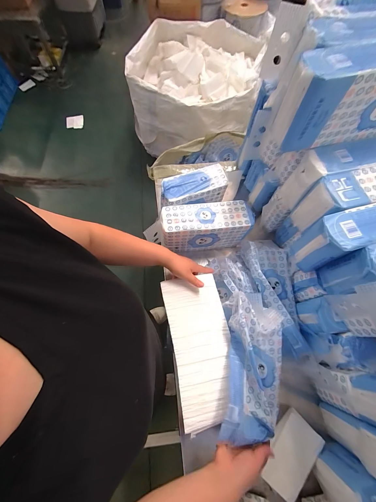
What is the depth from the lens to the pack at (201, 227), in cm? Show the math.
Edges: (161, 230), (254, 222)
Real size across the view ~ 30.8 cm
Apparent size = sqrt((254 - 161)**2 + (230 - 222)**2) = 93 px
Focal length ~ 200 px
Distance = focal length * real size / apparent size = 200 * 30.8 / 93 = 66.2 cm
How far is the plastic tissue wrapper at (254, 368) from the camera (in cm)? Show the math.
Edges: (253, 294), (249, 445)
Real size across the view ~ 35.6 cm
Apparent size = sqrt((253 - 249)**2 + (445 - 294)**2) = 151 px
Distance = focal length * real size / apparent size = 200 * 35.6 / 151 = 47.2 cm
